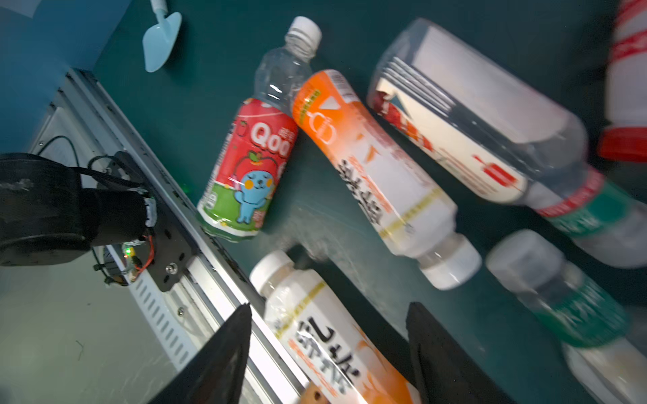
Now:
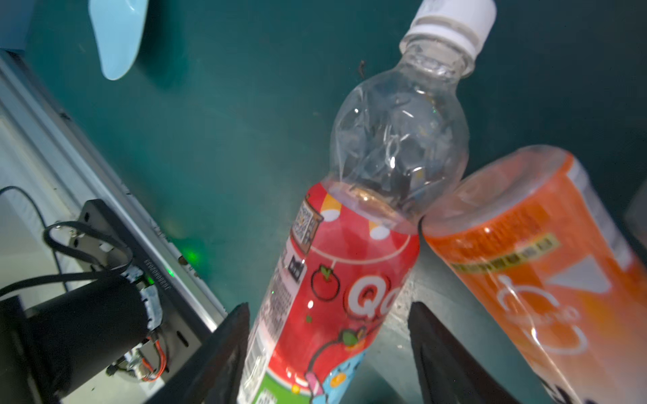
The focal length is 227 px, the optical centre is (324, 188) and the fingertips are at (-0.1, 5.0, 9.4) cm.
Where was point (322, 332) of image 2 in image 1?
[239, 152]
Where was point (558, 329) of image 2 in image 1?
[327, 130]
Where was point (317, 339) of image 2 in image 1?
[237, 156]
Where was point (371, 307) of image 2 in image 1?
[263, 140]
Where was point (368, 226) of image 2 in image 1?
[261, 102]
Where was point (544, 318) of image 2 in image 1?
[322, 127]
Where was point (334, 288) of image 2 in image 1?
[245, 129]
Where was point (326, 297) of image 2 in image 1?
[241, 134]
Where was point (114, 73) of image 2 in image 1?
[153, 68]
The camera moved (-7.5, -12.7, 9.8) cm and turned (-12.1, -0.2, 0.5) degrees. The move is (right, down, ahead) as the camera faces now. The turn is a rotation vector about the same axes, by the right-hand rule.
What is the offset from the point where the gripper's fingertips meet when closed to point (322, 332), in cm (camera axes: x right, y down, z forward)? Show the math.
Same point in image 1: (239, 152)
Lens distortion: small
Without the rotation = (239, 152) rotated by (12.1, 0.2, -0.5) degrees = (234, 101)
Disparity in y = 101 - 332 = -231 px
Pixels from centre = 101 - 188 = -87 px
Depth = (focal length × move down - pixels from centre × move ahead) / disparity = (227 × (-12.7) - (-87) × 9.8) / (-231) = (-2882.9 - (-852.6)) / (-231) = -2030.3 / (-231) = 8.8 cm
Right of the camera ≈ -0.1 cm
Down from the camera ≈ 5.2 cm
Offset = (right, down, depth) - fingertips = (-0.1, 5.2, 8.8) - (-0.1, 5.0, 9.4) = (0.0, 0.2, -0.6) cm
Is that point where the fingertips would close? yes
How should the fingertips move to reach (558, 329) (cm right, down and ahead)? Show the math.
Same point in image 1: (327, 130)
Lens distortion: small
Without the rotation = (327, 130) rotated by (12.1, 0.2, -0.5) degrees = (327, 75)
Disparity in y = 75 - 329 = -254 px
Pixels from centre = 75 - 188 = -113 px
Depth = (focal length × move down - pixels from centre × move ahead) / disparity = (227 × (-12.7) - (-113) × 9.8) / (-254) = (-2882.9 - (-1107.4)) / (-254) = -1775.5 / (-254) = 7.0 cm
Right of the camera ≈ 7.2 cm
Down from the camera ≈ 4.1 cm
Offset = (right, down, depth) - fingertips = (7.2, 4.1, 7.0) - (-0.1, 5.0, 9.4) = (7.3, -0.9, -2.4) cm
Is that point where the fingertips would close? no
